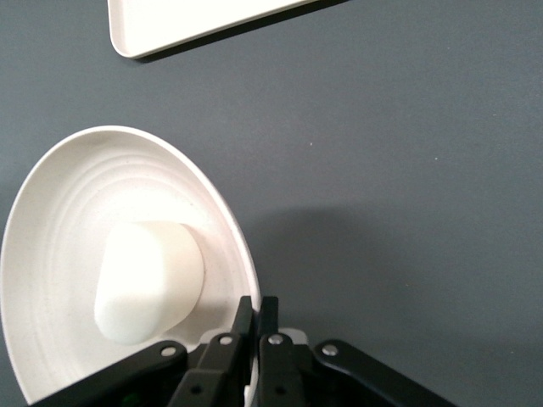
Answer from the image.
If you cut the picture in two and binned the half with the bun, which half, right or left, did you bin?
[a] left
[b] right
[a] left
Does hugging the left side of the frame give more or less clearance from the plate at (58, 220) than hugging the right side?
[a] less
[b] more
[a] less
